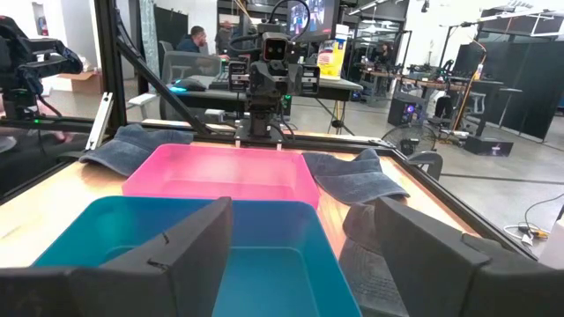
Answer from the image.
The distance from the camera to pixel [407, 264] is 0.084 m.
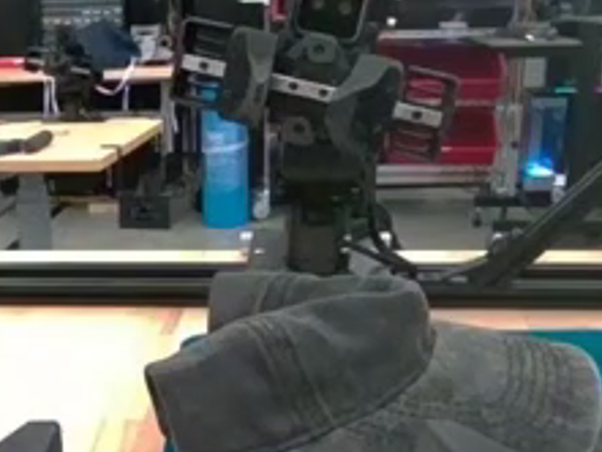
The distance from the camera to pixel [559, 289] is 0.794 m.
